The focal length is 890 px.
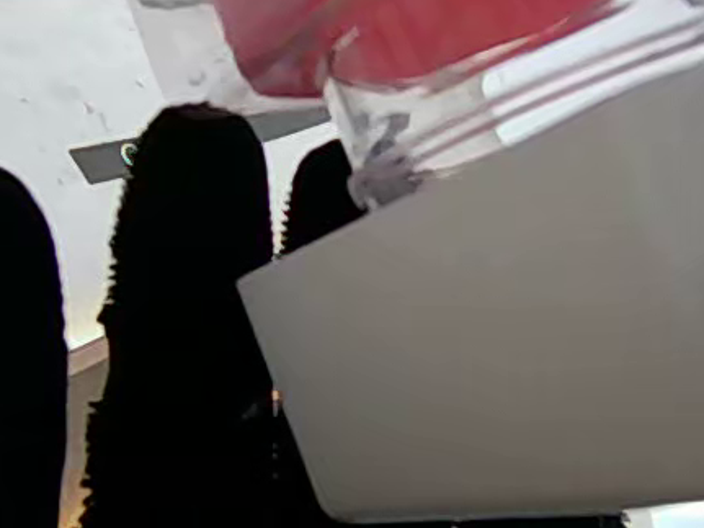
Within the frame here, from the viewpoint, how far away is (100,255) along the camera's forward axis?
2.498 feet

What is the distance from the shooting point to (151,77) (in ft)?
2.999

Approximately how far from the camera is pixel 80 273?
2.424 feet

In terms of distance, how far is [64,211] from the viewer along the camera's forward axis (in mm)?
756

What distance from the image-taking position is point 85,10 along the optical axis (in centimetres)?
88.4

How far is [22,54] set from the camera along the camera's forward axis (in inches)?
31.31

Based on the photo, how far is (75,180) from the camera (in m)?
0.781
